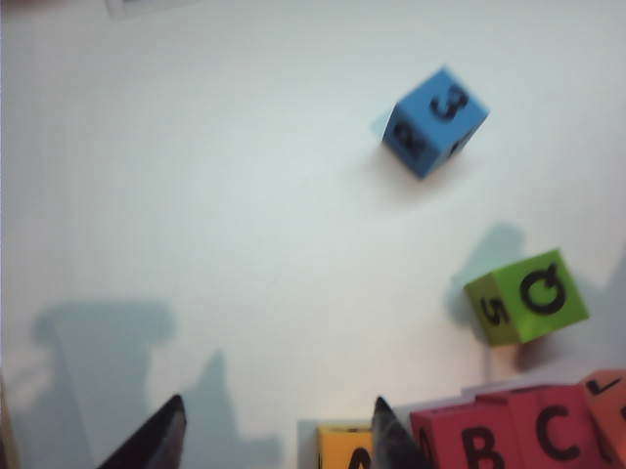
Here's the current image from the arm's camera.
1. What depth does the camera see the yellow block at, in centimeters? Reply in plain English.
Roughly 26.3 cm from the viewpoint.
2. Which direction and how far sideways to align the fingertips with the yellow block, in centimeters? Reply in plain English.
I'd say 2.2 cm right.
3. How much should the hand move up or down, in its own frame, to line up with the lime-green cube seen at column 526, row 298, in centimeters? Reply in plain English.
Go 10.0 cm down.
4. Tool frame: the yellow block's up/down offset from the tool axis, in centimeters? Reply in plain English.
15.6 cm down in the wrist view.
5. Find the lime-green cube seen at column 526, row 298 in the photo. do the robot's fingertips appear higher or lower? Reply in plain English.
The robot's fingertips are lower in the photo.
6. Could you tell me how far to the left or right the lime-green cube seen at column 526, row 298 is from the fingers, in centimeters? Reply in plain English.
Estimate: 14.4 cm right.
